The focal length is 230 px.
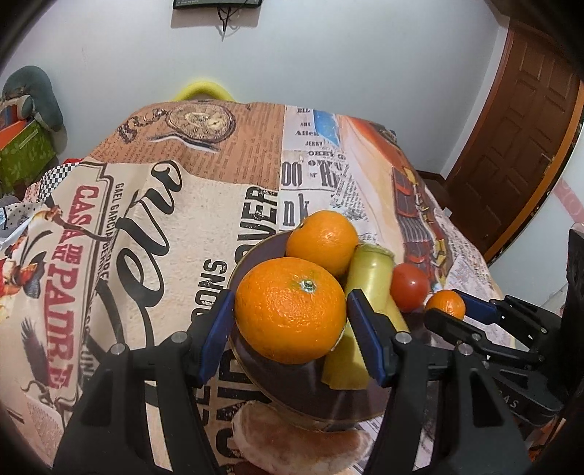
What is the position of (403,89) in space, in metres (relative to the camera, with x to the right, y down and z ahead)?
(0.725, -0.956, 1.106)

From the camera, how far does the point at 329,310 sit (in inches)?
4.08

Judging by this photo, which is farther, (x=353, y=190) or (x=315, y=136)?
(x=315, y=136)

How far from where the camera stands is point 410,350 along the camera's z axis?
0.065 m

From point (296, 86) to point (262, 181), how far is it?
1.004m

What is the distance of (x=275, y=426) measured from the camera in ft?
0.368

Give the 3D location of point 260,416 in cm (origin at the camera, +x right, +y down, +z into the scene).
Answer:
(-2.2, 12.4, 11.6)

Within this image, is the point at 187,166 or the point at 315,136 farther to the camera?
the point at 315,136

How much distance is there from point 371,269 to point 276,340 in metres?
0.091

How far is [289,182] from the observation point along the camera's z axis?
1.033 feet

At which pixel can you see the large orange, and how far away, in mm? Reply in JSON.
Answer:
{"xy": [289, 311], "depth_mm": 98}

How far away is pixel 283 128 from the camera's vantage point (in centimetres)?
40.1

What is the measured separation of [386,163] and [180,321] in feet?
1.303

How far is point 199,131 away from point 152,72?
0.901m

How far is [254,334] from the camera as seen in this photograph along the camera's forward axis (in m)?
0.100

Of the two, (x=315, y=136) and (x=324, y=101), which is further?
(x=324, y=101)

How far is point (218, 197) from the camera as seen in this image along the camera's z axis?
0.265 meters

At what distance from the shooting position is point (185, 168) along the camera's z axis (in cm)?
26.9
